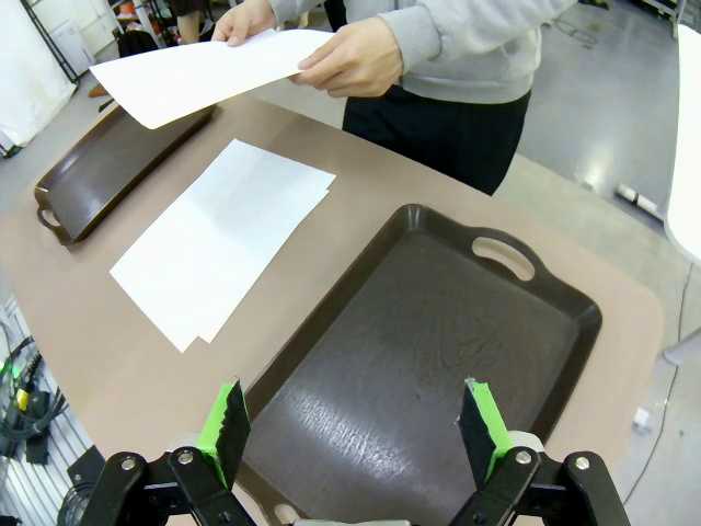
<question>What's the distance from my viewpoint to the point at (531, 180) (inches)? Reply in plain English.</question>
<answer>Approximately 64.7 inches.</answer>
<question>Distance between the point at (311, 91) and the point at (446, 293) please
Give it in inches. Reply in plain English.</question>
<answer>The distance is about 78.6 inches.</answer>
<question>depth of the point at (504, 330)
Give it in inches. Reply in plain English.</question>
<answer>About 16.7 inches.</answer>
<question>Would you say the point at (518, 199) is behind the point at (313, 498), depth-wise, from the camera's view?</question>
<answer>Yes</answer>
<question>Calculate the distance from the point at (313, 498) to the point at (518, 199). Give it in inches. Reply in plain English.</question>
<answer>Looks like 60.9 inches.</answer>
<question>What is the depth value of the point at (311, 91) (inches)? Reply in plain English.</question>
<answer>I'd estimate 82.9 inches.</answer>
